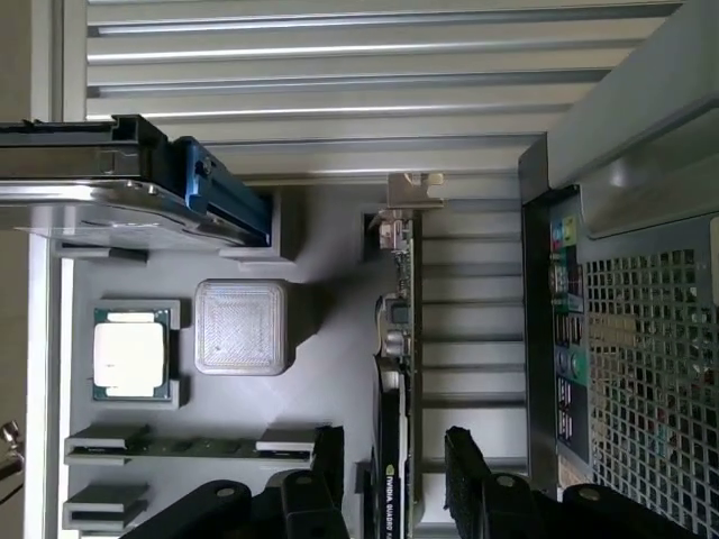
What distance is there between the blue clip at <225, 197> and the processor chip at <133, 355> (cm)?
14 cm.
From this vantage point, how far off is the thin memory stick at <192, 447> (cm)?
26 cm.
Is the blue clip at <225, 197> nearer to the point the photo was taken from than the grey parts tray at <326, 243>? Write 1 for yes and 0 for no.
1
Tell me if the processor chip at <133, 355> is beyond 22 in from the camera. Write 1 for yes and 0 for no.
0
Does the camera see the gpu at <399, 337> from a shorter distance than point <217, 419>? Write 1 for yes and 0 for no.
1
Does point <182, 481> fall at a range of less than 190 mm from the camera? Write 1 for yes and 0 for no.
0
